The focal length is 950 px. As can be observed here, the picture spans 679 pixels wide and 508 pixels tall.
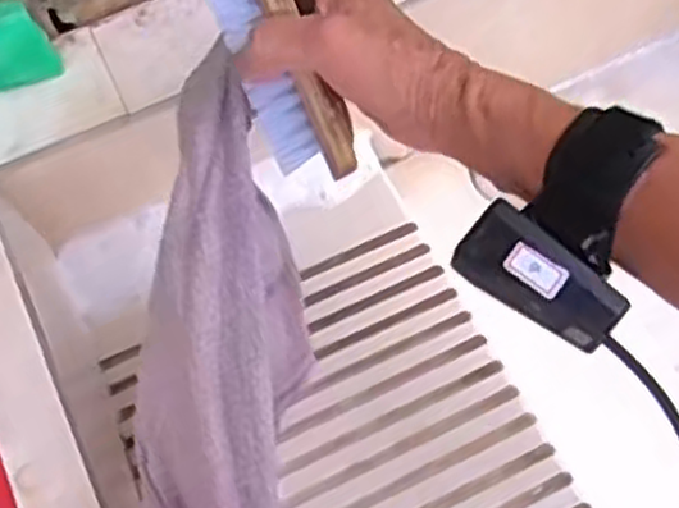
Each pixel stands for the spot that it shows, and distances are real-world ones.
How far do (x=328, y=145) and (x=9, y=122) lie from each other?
22.7 centimetres

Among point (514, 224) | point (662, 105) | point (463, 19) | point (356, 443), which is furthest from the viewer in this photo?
point (662, 105)

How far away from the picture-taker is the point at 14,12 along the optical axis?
0.529 m

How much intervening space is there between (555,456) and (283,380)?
162 millimetres

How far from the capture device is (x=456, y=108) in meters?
0.402

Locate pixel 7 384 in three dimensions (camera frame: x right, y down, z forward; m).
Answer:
(-0.169, 0.067, 0.511)

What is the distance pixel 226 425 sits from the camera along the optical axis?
0.388 meters

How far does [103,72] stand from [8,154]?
71 mm

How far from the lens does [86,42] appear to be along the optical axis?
588 millimetres

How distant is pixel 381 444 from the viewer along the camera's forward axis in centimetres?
55.6

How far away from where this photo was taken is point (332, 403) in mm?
574

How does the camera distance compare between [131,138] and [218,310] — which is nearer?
[218,310]

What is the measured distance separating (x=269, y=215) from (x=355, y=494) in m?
0.169

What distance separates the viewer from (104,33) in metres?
0.589

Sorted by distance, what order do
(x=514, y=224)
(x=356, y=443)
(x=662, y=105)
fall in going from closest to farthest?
1. (x=514, y=224)
2. (x=356, y=443)
3. (x=662, y=105)

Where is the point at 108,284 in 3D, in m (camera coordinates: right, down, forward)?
(-0.151, 0.020, 0.649)

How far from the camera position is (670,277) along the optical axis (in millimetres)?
375

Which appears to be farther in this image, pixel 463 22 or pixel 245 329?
pixel 463 22

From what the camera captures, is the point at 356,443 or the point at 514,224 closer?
the point at 514,224

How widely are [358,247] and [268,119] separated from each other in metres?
0.204

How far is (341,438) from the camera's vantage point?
0.561m

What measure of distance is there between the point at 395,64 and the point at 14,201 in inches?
11.48

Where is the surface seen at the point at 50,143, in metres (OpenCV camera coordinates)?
(-0.164, -0.063, 0.569)
